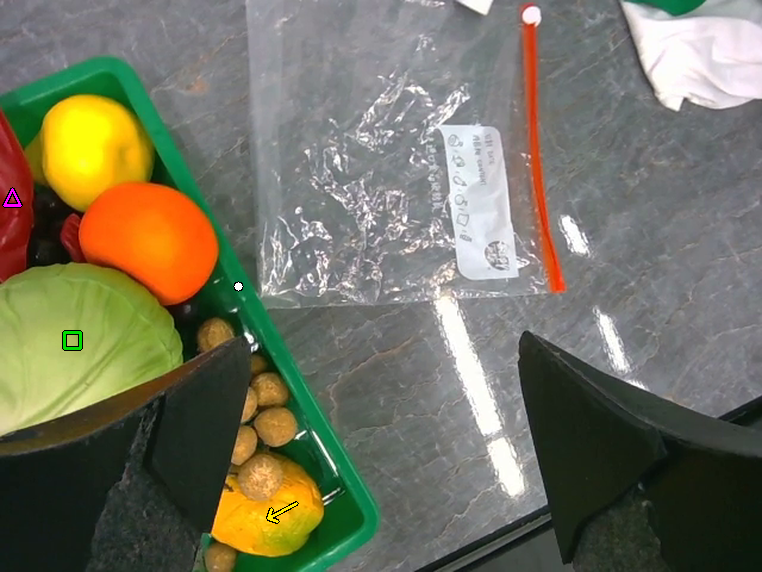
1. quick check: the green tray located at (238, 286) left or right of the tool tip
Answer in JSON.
{"value": "left"}
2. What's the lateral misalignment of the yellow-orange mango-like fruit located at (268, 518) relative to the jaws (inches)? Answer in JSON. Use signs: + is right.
{"right_in": -3.0}
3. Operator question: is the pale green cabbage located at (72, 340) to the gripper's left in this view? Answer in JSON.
{"value": true}
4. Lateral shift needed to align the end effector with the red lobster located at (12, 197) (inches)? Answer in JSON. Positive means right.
{"right_in": -8.8}
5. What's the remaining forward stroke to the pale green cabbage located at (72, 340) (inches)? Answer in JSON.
{"value_in": 1.5}
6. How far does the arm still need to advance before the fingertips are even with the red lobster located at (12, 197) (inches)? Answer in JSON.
{"value_in": 5.4}
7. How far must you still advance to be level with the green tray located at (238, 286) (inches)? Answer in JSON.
{"value_in": 4.7}
